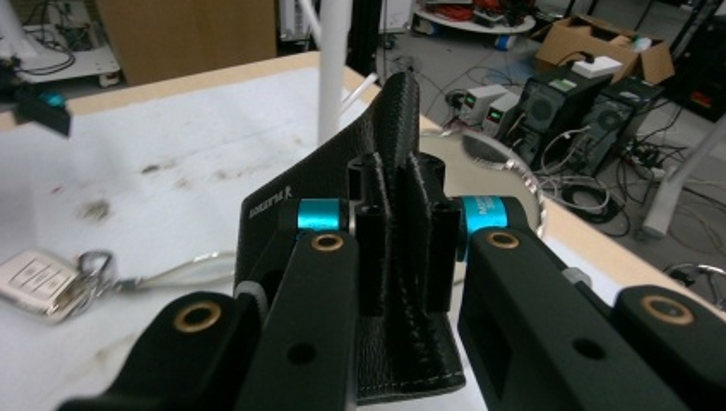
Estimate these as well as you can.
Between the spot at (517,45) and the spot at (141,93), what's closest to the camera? The spot at (141,93).
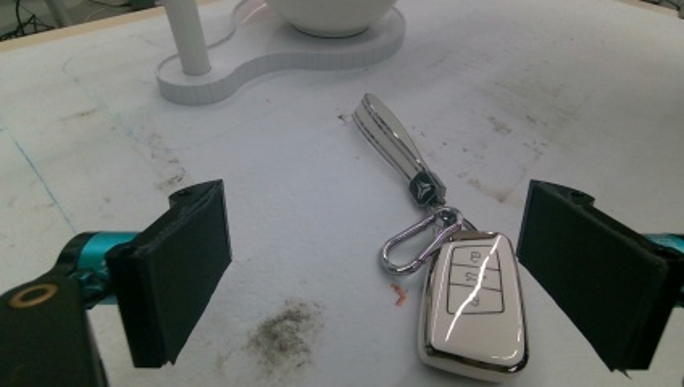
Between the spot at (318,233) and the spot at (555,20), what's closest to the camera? The spot at (318,233).
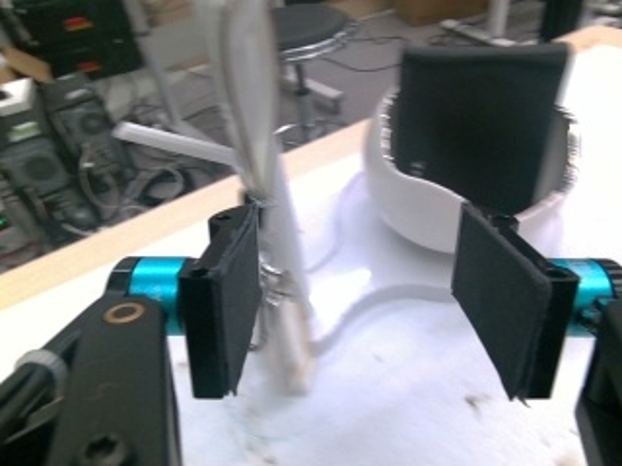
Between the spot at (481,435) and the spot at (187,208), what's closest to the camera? The spot at (481,435).
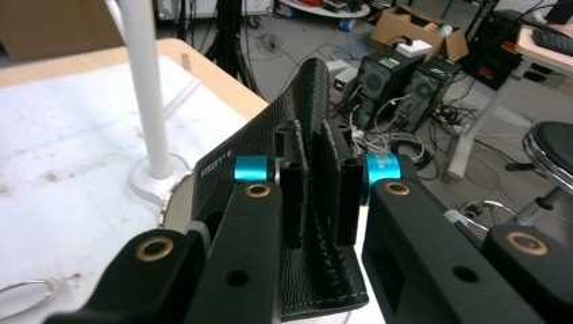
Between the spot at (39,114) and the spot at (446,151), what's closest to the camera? The spot at (39,114).
